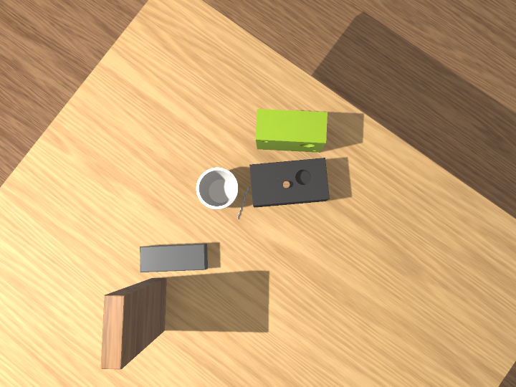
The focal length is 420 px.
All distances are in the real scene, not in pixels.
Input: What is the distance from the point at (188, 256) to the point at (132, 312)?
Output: Roughly 6 inches
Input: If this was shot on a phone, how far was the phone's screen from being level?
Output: Roughly 6 degrees
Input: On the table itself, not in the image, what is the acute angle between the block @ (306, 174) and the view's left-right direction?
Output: Roughly 5 degrees
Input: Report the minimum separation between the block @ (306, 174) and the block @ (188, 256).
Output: Roughly 4 inches
